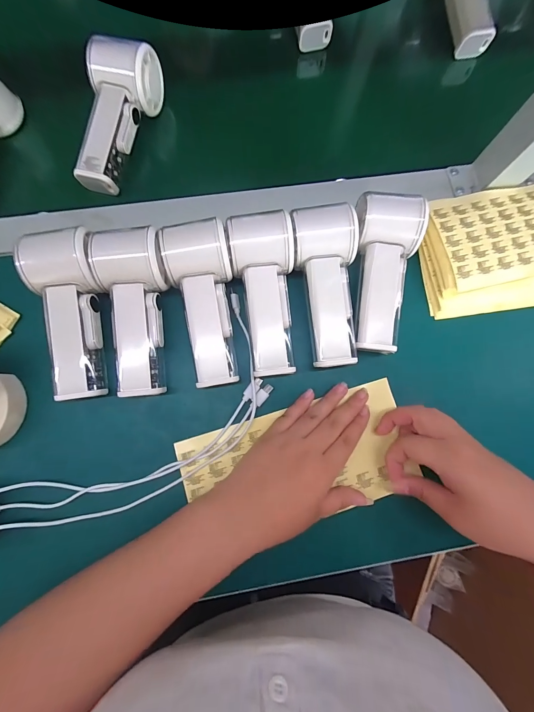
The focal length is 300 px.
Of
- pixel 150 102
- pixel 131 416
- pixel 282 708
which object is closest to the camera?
pixel 282 708

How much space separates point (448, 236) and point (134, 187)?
352mm

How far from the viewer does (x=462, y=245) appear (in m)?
0.297

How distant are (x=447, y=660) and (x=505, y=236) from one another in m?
0.358

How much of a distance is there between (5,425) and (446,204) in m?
0.477

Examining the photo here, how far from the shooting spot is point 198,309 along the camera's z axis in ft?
0.889

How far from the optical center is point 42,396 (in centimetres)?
28.1

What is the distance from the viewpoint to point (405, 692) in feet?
0.536

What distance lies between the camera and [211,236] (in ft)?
0.839

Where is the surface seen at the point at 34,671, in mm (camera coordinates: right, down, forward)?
(-149, 202, 189)

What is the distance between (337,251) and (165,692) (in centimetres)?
33.5

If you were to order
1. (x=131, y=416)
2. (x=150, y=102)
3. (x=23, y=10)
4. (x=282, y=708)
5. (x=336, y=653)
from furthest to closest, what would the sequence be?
(x=23, y=10) > (x=150, y=102) > (x=131, y=416) > (x=336, y=653) > (x=282, y=708)

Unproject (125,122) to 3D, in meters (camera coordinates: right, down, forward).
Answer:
(-0.148, -0.243, 0.308)

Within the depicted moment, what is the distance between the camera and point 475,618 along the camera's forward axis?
79.0cm

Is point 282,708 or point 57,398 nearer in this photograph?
point 282,708

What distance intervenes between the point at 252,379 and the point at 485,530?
21.4 cm

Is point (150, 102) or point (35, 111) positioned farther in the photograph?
point (35, 111)

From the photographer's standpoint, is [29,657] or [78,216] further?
[78,216]

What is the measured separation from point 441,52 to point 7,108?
1.859ft

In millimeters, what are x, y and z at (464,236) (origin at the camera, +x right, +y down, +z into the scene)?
(199, -121, 299)

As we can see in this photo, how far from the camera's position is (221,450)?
28.2 cm

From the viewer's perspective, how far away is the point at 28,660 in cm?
19.2

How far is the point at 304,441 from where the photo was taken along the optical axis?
0.849ft
